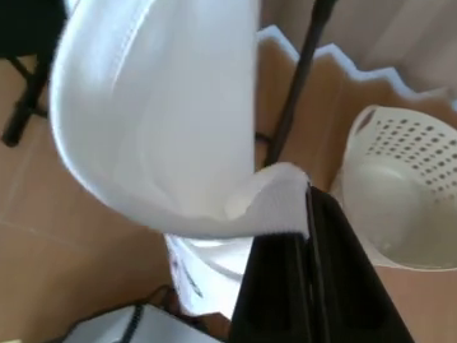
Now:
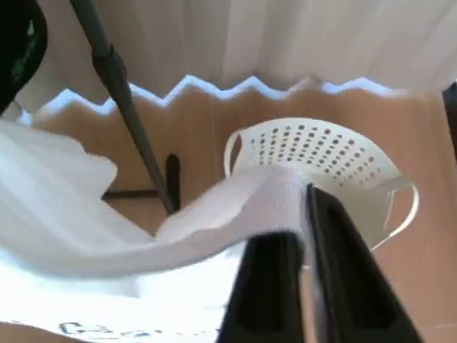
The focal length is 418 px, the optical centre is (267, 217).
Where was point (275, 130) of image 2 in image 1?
[404, 121]
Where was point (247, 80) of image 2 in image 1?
[385, 70]
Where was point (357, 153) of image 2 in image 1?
out of view
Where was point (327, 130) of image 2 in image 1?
[454, 141]
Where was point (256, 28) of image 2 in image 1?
[425, 19]
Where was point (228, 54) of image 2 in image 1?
[385, 34]
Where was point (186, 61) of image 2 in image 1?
[340, 27]
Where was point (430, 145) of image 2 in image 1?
out of view
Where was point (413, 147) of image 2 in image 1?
out of view
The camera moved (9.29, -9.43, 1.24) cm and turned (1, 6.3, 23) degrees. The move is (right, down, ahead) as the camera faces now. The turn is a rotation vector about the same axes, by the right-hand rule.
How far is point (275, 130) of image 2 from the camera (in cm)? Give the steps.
In image 1: (404, 121)
Lens distortion: small
With the camera's turn undone = (404, 121) rotated by (-1, -6.3, -23) degrees = (310, 95)
Shift in x = 310 - 275 = 35 px
Pixels from centre = 310 - 267 = 43 px
Depth = (focal length * move right - pixels from centre * move ahead) / shift = (418 * 9.29 - 43 * 1.24) / 35 = (3883.22 - 53.32) / 35 = 3829.9 / 35 = 109.4 cm
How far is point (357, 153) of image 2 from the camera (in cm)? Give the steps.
In image 1: out of view, so can't triangulate
Depth by eye ~ 113.0 cm
